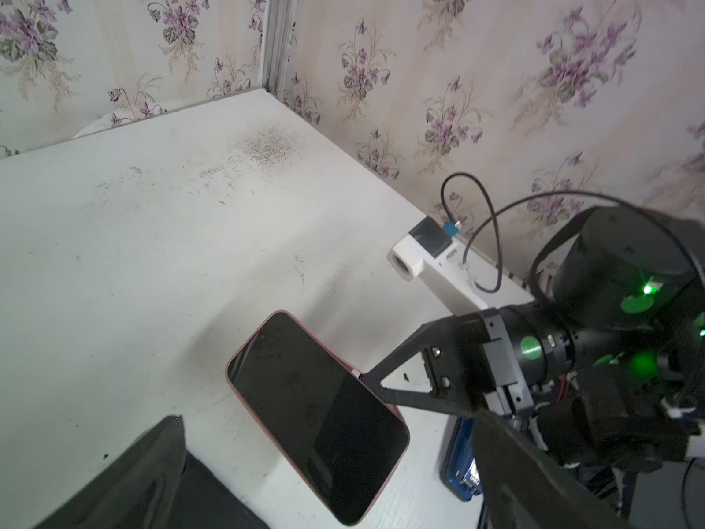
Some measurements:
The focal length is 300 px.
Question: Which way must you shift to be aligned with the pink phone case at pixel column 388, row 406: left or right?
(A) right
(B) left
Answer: (A) right

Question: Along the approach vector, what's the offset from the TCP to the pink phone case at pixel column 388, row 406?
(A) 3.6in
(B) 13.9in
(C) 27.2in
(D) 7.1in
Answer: (A) 3.6in

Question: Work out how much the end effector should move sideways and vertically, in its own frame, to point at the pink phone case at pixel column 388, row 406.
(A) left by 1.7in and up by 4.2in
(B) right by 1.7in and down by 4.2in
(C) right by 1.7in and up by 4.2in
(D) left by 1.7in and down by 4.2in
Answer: (B) right by 1.7in and down by 4.2in

